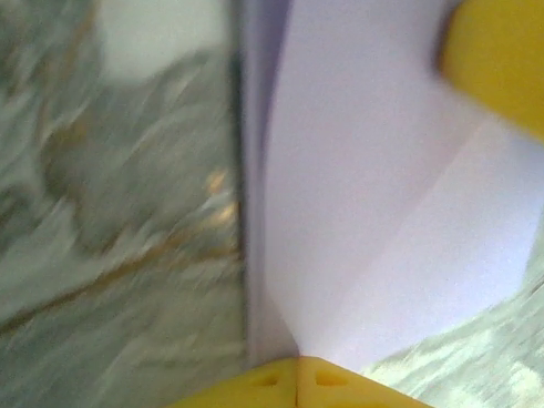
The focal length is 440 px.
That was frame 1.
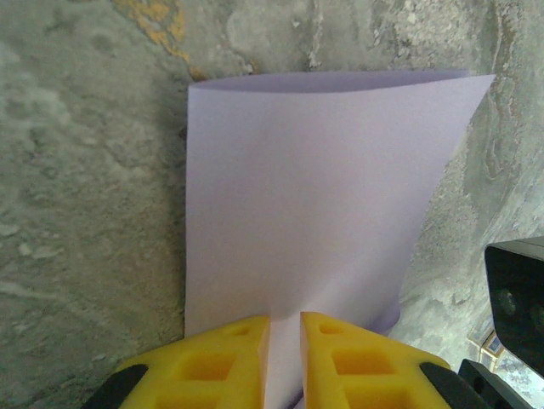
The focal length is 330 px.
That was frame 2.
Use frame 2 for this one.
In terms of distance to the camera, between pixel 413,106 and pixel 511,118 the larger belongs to pixel 511,118.
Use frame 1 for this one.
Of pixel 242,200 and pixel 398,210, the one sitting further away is pixel 398,210.
